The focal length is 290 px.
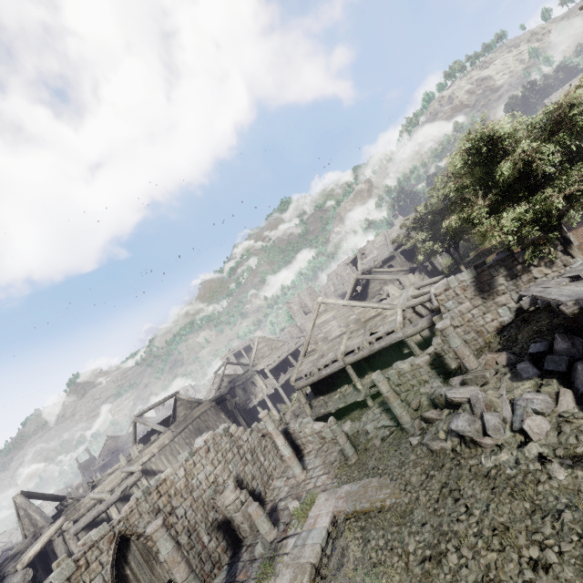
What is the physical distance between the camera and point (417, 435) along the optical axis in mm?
11789

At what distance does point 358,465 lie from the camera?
13.3m

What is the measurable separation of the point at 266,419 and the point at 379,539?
7.92m

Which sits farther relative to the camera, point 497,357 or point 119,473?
point 119,473

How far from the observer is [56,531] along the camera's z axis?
17094 millimetres

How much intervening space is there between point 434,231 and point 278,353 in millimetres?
23621

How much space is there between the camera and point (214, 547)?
13.0 metres

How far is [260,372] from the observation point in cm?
3688

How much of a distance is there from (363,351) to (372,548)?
32.9 ft

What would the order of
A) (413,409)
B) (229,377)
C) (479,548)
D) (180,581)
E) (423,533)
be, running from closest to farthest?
(479,548) < (423,533) < (180,581) < (413,409) < (229,377)

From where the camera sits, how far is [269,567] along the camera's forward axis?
10641 mm

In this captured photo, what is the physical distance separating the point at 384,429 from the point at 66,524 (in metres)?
19.5

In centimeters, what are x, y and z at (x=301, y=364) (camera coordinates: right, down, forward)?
(80, 561, 2228)

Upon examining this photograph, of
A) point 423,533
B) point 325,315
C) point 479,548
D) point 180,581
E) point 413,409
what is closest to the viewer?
point 479,548

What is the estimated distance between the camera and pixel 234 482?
1489 centimetres

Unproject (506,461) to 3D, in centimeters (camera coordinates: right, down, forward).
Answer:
(589, 467, 801)

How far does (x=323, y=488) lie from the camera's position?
44.6ft

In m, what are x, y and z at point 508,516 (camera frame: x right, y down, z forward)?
(5.20, 5.38, 6.98)

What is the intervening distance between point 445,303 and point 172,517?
15.2m

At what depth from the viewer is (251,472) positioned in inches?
643

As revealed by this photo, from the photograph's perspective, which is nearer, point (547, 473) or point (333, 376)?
point (547, 473)

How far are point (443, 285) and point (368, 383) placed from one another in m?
8.27

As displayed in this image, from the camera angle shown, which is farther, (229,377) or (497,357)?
(229,377)
